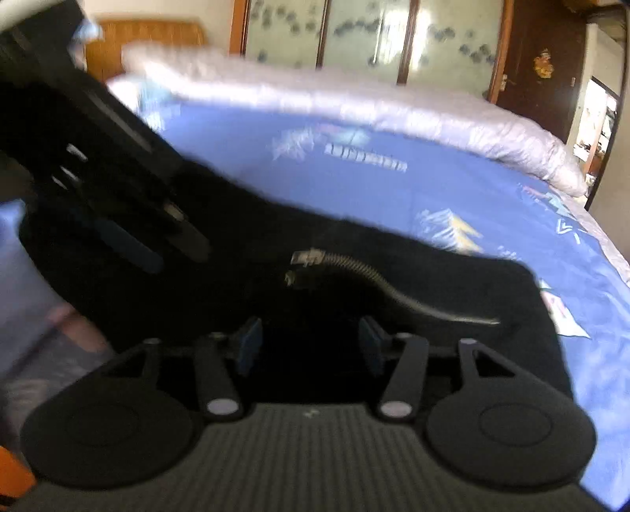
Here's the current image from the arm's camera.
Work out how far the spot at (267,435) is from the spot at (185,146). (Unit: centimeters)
64.2 cm.

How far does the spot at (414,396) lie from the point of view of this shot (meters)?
0.061 m.

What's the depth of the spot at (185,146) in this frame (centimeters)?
56.1 cm.

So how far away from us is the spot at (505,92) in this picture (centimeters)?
151.7 cm.

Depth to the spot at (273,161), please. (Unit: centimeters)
52.4 cm.

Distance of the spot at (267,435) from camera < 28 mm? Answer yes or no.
No.

